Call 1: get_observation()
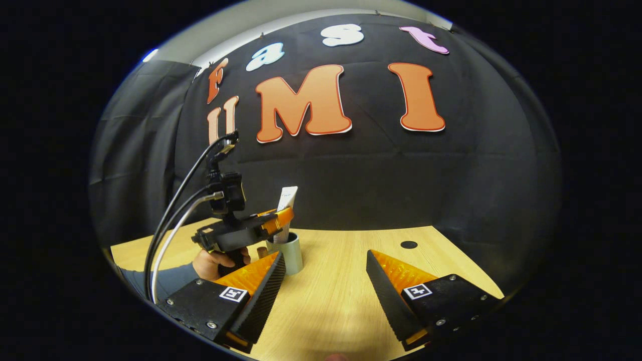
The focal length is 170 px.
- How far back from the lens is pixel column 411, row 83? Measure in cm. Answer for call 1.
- approx. 35.2 centimeters
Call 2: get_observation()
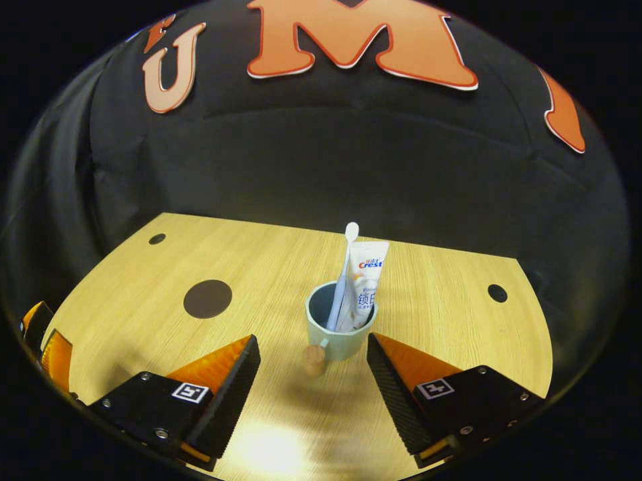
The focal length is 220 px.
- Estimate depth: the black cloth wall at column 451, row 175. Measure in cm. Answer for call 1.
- approx. 39.9 centimeters
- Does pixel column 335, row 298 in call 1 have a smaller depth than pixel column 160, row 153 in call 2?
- yes
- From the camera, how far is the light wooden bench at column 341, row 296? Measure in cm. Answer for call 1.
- approx. 23.7 centimeters
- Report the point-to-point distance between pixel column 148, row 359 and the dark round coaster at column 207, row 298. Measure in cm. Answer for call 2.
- approx. 17.8 centimeters
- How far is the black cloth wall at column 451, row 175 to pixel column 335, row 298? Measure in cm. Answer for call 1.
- approx. 51.4 centimeters
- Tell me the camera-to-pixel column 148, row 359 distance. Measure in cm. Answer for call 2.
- approx. 20.6 centimeters
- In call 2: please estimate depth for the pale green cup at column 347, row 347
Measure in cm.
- approx. 21.5 centimeters
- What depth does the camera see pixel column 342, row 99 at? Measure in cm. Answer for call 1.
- approx. 44.3 centimeters
